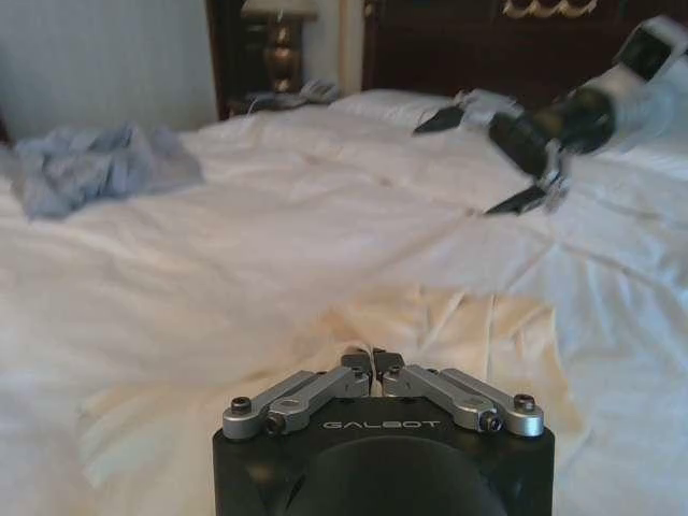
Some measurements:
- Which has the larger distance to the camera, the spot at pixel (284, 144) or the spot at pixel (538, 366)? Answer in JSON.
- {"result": "spot at pixel (284, 144)"}
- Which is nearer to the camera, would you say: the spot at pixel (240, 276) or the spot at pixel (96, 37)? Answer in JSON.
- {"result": "spot at pixel (240, 276)"}
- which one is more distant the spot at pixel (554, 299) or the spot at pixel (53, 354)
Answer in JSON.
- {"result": "spot at pixel (554, 299)"}
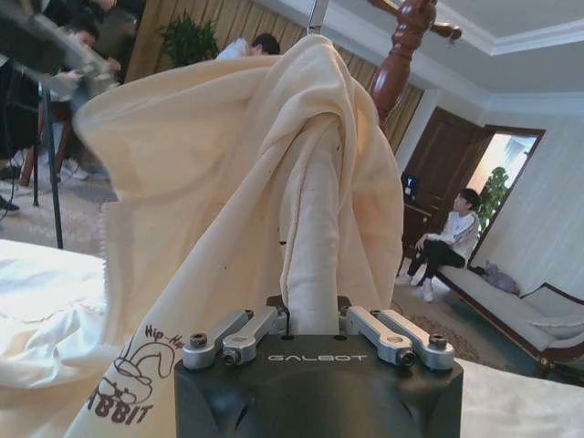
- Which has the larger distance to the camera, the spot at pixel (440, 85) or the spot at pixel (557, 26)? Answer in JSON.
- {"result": "spot at pixel (440, 85)"}
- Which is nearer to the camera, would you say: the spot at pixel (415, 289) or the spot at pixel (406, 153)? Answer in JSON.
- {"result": "spot at pixel (415, 289)"}
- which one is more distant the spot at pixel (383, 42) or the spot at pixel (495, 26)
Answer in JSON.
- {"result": "spot at pixel (383, 42)"}
